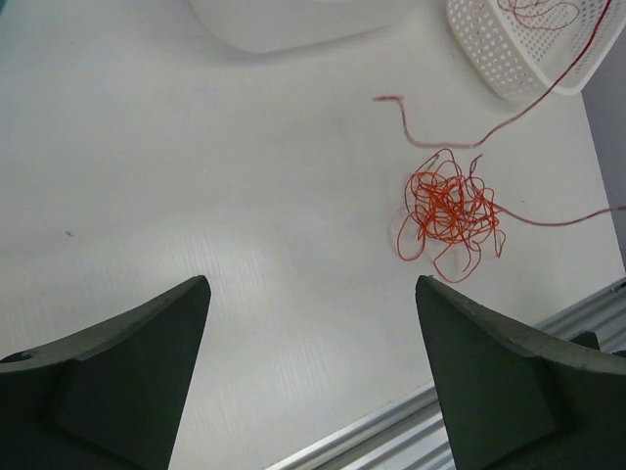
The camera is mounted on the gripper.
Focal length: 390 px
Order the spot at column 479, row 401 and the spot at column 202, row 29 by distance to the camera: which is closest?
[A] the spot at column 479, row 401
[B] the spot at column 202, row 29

[A]

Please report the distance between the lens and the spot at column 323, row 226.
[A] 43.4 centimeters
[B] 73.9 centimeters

[A]

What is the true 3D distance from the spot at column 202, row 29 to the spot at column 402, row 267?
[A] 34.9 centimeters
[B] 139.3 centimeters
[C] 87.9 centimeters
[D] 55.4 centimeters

[A]

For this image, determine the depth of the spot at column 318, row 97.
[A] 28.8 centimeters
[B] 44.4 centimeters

[B]

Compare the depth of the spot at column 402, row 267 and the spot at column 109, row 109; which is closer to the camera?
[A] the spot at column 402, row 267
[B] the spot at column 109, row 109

[B]

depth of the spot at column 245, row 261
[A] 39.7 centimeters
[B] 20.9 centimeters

[A]

